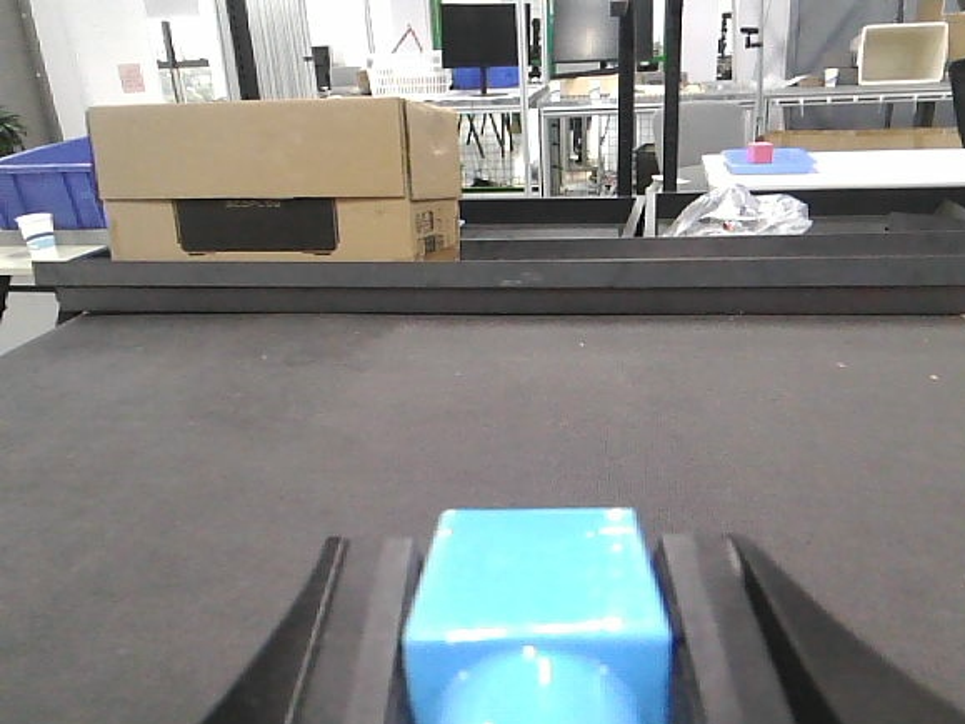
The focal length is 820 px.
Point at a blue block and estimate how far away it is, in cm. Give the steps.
Position in the image: (539, 629)
Opposite edges: (404, 654), (670, 654)
Size in pixels = 670 - 404 = 266 px
Physical size ≈ 2.9 cm
Distance = focal length * physical size / size in pixels = 820 * 2.9 / 266 = 8.9 cm
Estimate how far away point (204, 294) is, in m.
1.170
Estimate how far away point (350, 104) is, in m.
1.061
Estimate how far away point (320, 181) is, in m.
1.112
